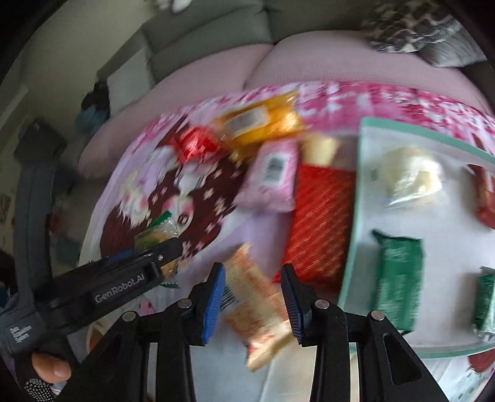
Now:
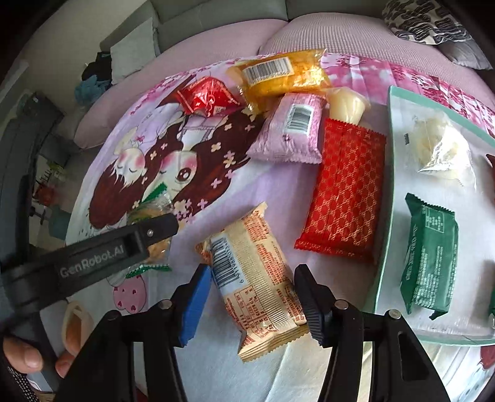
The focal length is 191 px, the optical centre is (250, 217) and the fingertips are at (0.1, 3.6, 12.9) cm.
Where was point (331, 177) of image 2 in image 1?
[303, 221]
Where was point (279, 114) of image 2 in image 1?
[258, 165]
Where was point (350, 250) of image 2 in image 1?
[320, 283]
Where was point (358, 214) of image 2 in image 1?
[326, 251]
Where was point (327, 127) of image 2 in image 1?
[300, 173]
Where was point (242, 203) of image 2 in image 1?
[232, 245]
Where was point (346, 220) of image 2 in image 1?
[315, 257]
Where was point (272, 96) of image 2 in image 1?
[253, 144]
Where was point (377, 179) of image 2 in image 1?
[346, 217]
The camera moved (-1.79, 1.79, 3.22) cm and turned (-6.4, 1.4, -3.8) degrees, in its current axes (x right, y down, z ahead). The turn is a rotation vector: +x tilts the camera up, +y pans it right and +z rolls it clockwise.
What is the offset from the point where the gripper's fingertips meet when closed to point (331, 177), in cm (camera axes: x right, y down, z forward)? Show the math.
Match in image 1: (303, 221)
Lens distortion: too large to triangulate
Estimated depth ≈ 13.1 cm
Right of the camera ≈ 6.0 cm
Down from the camera ≈ -3.0 cm
From the fingertips = (right, down, depth) − fingertips = (6.0, -3.0, 13.1) − (0.1, 3.6, 12.9) = (5.9, -6.6, 0.2) cm
Is that point where the fingertips would close? no
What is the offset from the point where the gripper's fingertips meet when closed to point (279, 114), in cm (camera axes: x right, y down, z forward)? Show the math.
Match in image 1: (258, 165)
Lens distortion: too large to triangulate
Estimated depth ≈ 14.7 cm
Right of the camera ≈ 2.5 cm
Down from the camera ≈ -9.0 cm
From the fingertips = (right, down, depth) − fingertips = (2.5, -9.0, 14.7) − (0.1, 3.6, 12.9) = (2.4, -12.6, 1.8) cm
Is that point where the fingertips would close? no
